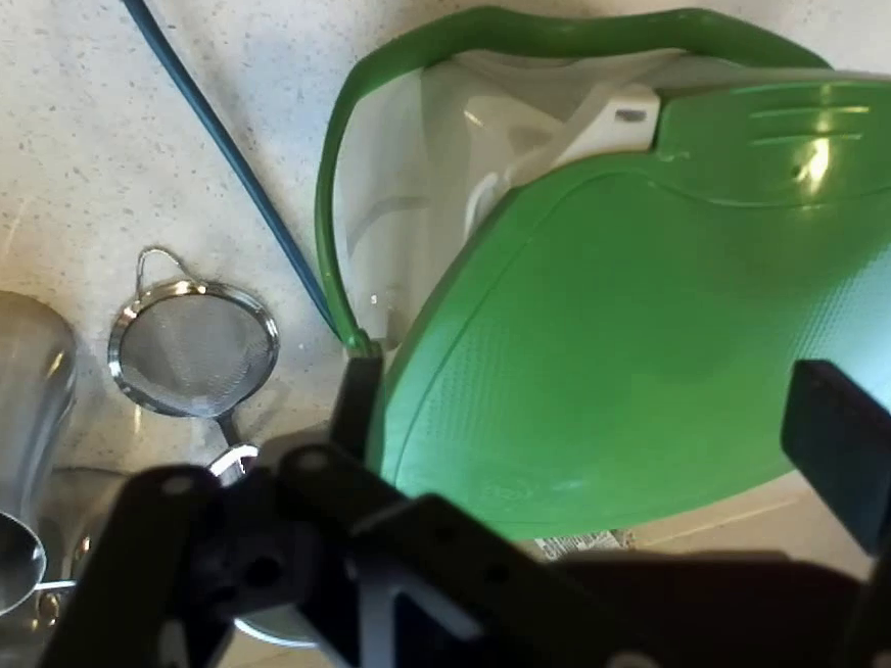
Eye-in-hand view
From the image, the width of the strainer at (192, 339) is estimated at 95mm.
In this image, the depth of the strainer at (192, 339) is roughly 452mm.
